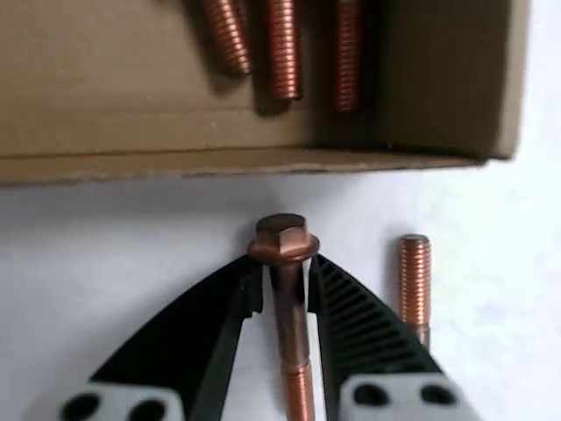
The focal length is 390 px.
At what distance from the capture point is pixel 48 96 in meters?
0.11

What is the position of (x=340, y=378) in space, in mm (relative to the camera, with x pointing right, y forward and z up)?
(12, 82, -35)

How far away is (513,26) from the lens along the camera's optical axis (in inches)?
2.64

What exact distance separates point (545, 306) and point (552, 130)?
0.206 ft

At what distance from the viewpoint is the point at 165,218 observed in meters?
0.12

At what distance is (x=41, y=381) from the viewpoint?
12.9 cm

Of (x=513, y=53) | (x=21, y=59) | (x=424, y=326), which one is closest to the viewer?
(x=513, y=53)

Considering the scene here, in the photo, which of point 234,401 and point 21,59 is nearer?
point 21,59

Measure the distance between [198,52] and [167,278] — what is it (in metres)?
0.07

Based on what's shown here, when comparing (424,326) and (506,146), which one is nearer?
(506,146)

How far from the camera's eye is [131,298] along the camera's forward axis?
12.8 centimetres

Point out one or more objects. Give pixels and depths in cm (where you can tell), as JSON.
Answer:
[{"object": "cardboard box", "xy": [263, 162]}, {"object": "copper bolt", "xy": [287, 307], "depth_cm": 12.2}]

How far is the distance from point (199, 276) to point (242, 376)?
0.04 m

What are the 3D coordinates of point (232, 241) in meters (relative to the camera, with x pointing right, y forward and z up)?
(-0.016, 0.128, -0.010)

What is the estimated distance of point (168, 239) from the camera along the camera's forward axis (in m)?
0.13

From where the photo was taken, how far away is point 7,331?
0.411 feet

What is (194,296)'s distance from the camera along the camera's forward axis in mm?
109

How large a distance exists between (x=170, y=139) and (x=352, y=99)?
55mm
